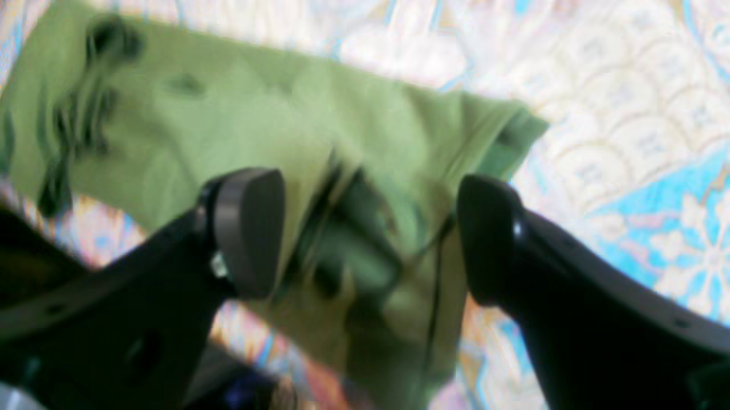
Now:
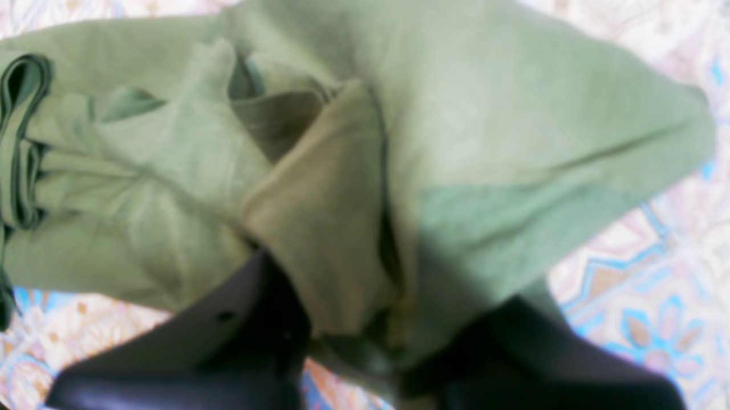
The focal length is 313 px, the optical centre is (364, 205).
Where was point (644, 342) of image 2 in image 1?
out of view
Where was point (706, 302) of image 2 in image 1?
out of view
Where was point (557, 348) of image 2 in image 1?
on the gripper
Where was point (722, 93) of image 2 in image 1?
out of view
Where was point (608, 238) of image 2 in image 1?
out of view
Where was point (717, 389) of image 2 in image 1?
out of view
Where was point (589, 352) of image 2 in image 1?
on the gripper
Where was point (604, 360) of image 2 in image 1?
on the gripper
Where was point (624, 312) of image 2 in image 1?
out of view
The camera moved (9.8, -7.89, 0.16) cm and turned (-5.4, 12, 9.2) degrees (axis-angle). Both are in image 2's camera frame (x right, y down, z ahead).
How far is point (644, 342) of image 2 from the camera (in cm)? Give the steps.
In image 1: out of view, so can't triangulate
Depth by eye ≈ 16.2 cm
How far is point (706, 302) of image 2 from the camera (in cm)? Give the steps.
In image 1: out of view, so can't triangulate
Depth by eye ≈ 15.6 cm
